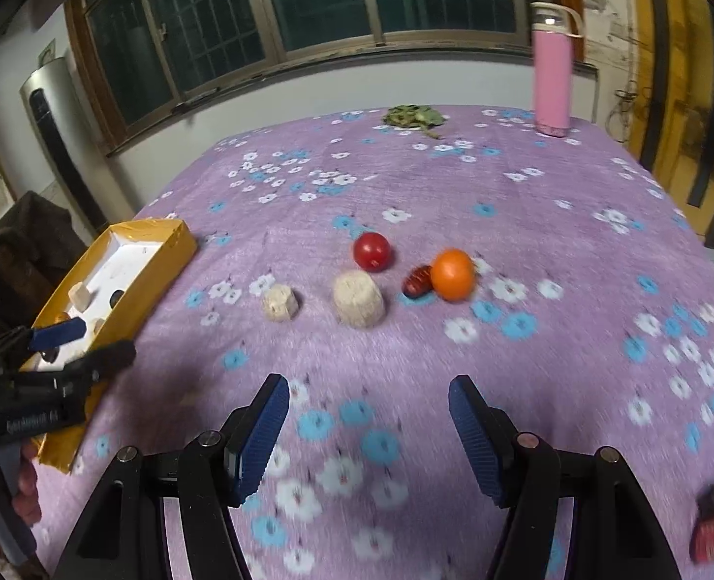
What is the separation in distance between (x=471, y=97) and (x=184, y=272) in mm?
1202

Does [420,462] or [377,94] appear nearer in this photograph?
[420,462]

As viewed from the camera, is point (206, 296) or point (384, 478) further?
point (206, 296)

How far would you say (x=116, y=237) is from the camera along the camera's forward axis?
1.239ft

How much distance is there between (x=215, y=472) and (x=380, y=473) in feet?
0.336

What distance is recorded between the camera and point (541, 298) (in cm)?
19.0

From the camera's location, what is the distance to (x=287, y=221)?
0.312 m

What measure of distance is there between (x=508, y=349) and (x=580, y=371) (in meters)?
0.053

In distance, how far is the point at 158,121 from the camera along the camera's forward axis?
123.7 cm

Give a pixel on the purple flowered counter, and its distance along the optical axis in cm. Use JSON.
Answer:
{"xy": [541, 209], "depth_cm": 25.5}

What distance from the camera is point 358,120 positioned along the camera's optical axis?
1.704ft

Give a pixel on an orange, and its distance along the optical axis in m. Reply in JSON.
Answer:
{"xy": [453, 274], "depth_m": 0.185}

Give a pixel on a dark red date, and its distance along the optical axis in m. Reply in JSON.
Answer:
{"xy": [419, 280], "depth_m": 0.204}

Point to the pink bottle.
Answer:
[551,71]

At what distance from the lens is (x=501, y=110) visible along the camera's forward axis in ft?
1.569

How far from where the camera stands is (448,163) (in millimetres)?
344

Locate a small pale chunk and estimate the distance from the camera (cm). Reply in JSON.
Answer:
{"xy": [281, 303], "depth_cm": 21.2}

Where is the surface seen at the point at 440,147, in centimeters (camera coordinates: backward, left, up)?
(-38.2, -11.6, 20.2)

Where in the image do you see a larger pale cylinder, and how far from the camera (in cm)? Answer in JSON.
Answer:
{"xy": [359, 298], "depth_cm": 18.6}

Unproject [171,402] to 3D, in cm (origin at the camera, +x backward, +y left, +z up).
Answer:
(-18.8, 14.2, -8.4)

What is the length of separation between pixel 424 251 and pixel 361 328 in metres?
0.087

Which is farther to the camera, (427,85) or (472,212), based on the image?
(427,85)

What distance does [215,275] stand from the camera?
278 mm
